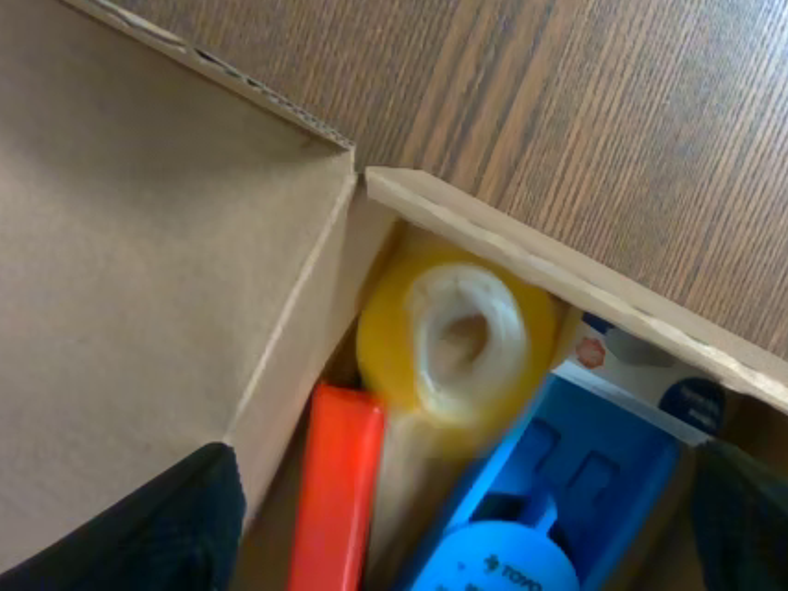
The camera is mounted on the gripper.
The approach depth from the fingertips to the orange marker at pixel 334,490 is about 5.7 centimetres.
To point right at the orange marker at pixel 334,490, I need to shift 4.0 centimetres to the left and 6.6 centimetres down.
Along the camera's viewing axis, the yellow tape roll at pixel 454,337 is 19.1 centimetres out.
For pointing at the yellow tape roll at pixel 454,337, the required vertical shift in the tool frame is down.
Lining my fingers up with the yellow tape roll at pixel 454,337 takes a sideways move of 0.5 centimetres to the left.
